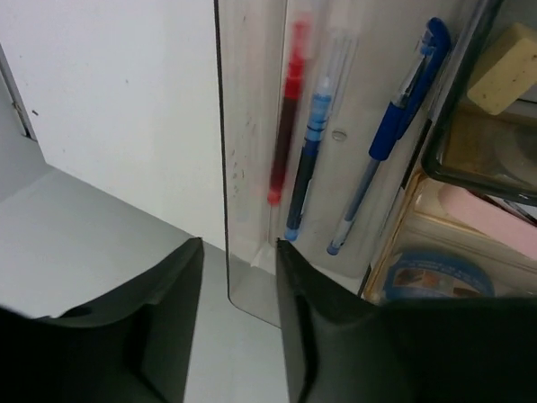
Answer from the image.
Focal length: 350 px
**Making a collage where they overlap and the real depth order is kept, which of the beige eraser or the blue-white roll goes in front?
1: the beige eraser
2: the blue-white roll**
1

**Would the blue-white roll lead if the beige eraser and the blue-white roll got reeled in toward the camera together?
1: no
2: yes**
1

